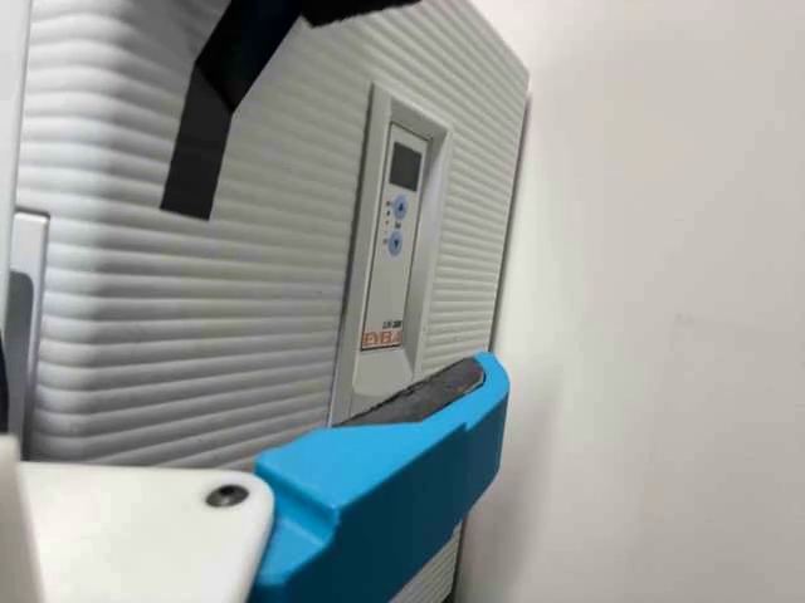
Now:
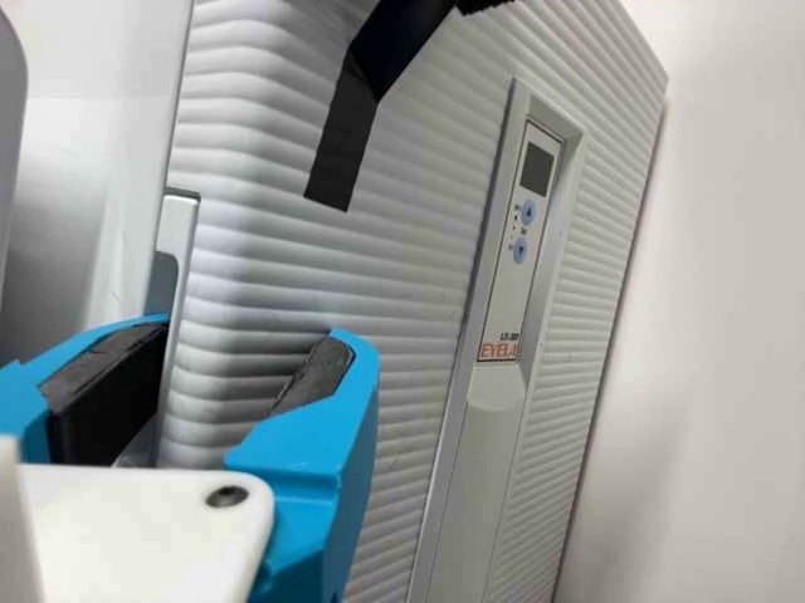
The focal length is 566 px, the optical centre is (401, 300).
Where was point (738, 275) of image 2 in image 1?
[599, 253]
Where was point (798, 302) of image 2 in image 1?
[649, 273]
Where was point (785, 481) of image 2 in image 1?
[649, 437]
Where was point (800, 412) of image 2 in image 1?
[657, 373]
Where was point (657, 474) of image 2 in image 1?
[541, 442]
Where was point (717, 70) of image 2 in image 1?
[572, 65]
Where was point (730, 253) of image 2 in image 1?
[590, 233]
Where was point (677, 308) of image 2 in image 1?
[549, 286]
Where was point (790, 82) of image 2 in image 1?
[634, 73]
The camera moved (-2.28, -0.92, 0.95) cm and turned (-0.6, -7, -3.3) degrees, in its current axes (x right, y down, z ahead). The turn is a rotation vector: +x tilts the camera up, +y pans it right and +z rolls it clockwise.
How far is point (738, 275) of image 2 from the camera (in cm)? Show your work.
Match in image 1: (599, 253)
Lens distortion: small
Corrected for the turn = (599, 253) rotated by (0.6, 7, 3.3) degrees = (683, 259)
Shift in x = 683 - 738 = -55 px
Pixels from centre = 683 - 401 = 282 px
Depth = (focal length · move right - pixels from centre · move ahead) / shift = (566 · (-2.28) - 282 · 0.95) / (-55) = (-1290.48 - 267.9) / (-55) = -1558.38 / (-55) = 28.3 cm
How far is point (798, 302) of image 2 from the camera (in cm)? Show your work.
Match in image 1: (649, 273)
Lens distortion: small
Corrected for the turn = (649, 273) rotated by (0.6, 7, 3.3) degrees = (738, 282)
Shift in x = 738 - 798 = -60 px
Pixels from centre = 738 - 401 = 337 px
Depth = (focal length · move right - pixels from centre · move ahead) / shift = (566 · (-2.28) - 337 · 0.95) / (-60) = (-1290.48 - 320.15) / (-60) = -1610.63 / (-60) = 26.8 cm
